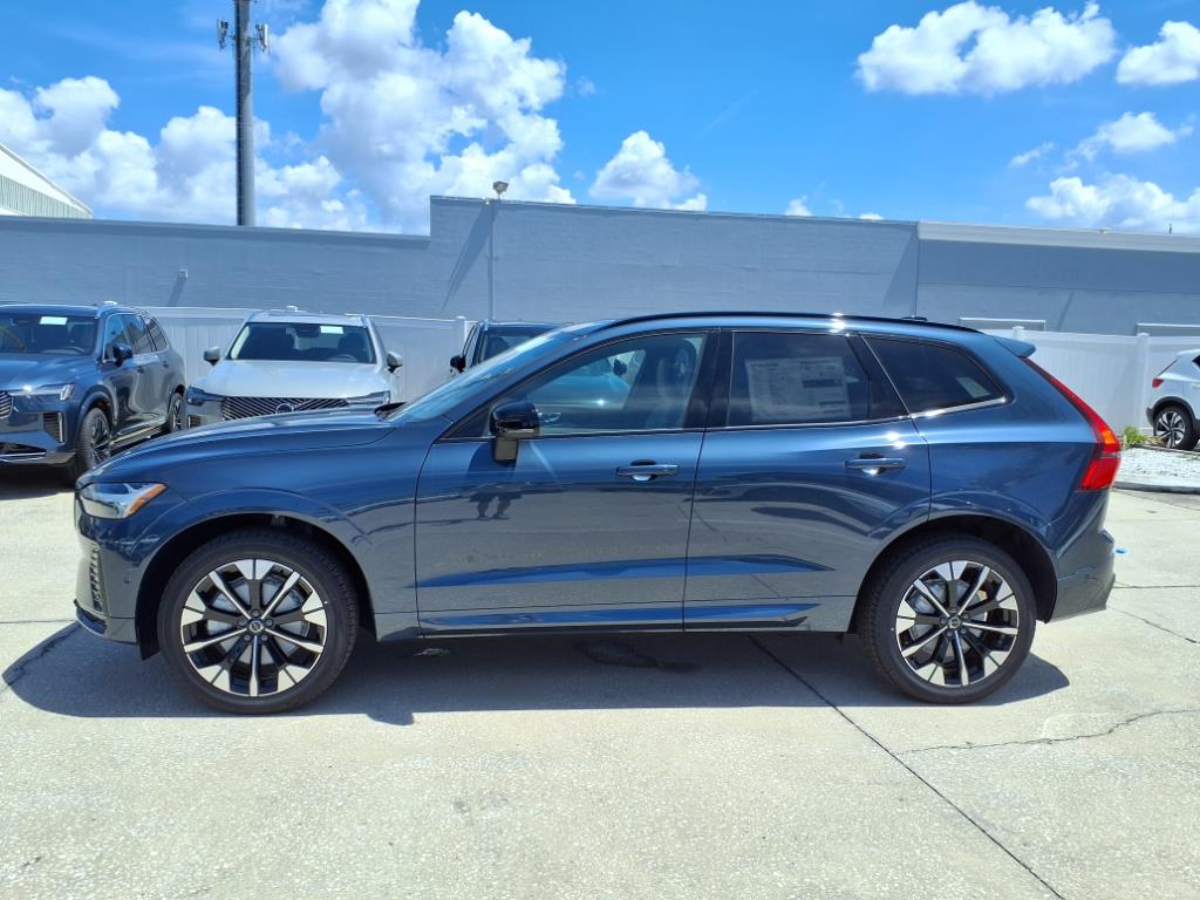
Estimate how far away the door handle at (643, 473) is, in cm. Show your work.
Edges: (616, 471), (677, 471)
Physical size ≈ 24.9 cm
Size in pixels = 677 - 616 = 61 px
Focal length ≈ 940 px
Distance = focal length · physical size / size in pixels = 940 · 24.9 / 61 = 383.7 cm
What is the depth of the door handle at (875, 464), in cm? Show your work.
Edges: (845, 465), (905, 465)
Physical size ≈ 25.2 cm
Size in pixels = 905 - 845 = 60 px
Distance = focal length · physical size / size in pixels = 940 · 25.2 / 60 = 394.8 cm
